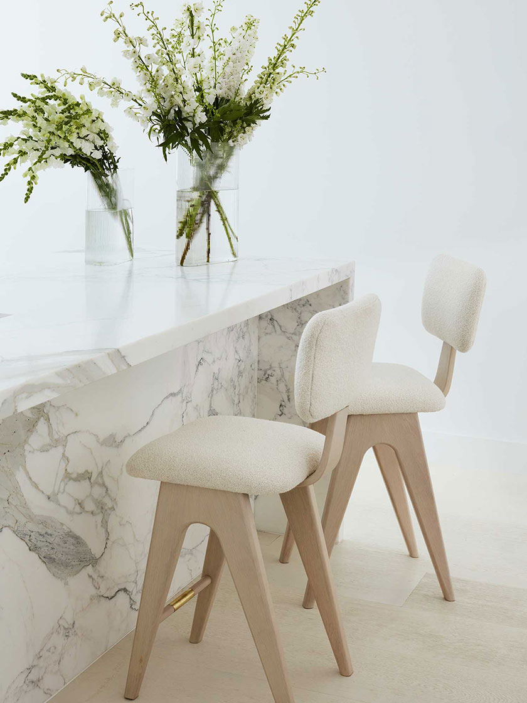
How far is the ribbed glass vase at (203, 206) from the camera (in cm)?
219.1
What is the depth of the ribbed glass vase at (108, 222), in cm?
216.2
